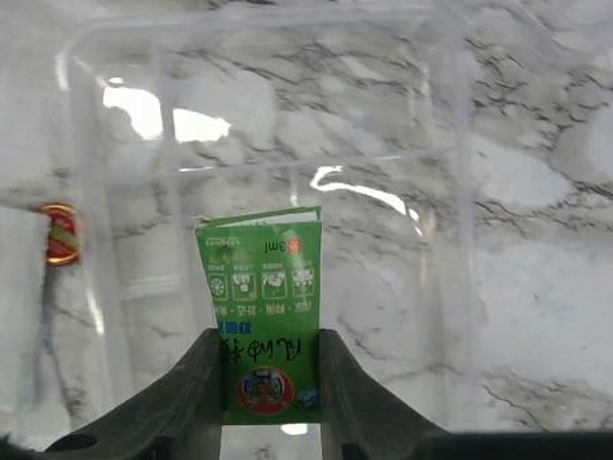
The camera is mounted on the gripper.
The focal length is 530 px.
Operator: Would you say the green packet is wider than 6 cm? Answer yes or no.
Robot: no
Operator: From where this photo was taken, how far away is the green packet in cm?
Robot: In this image, the depth of the green packet is roughly 13.3 cm.
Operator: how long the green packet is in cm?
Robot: The estimate for the length of the green packet is 5.6 cm.
